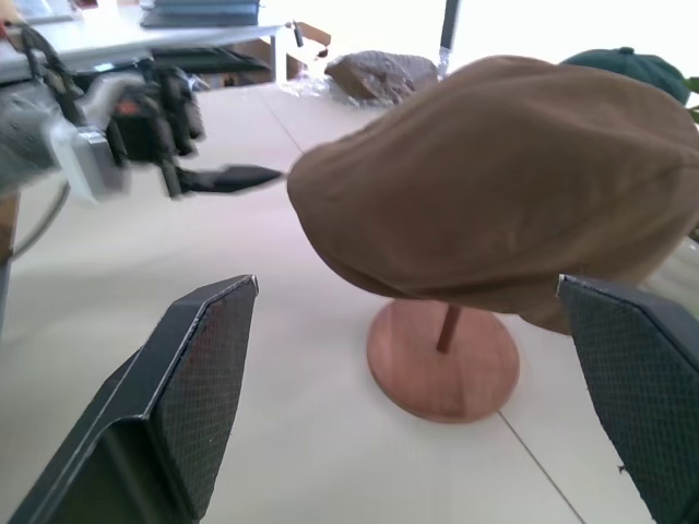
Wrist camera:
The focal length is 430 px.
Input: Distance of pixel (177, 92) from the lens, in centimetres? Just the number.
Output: 28.8
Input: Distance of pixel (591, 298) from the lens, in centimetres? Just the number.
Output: 8.7
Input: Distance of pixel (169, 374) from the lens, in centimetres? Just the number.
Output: 6.1
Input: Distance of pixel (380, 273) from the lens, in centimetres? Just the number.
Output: 23.0
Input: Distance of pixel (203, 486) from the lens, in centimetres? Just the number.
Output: 6.9
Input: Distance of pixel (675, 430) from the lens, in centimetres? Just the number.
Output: 6.3
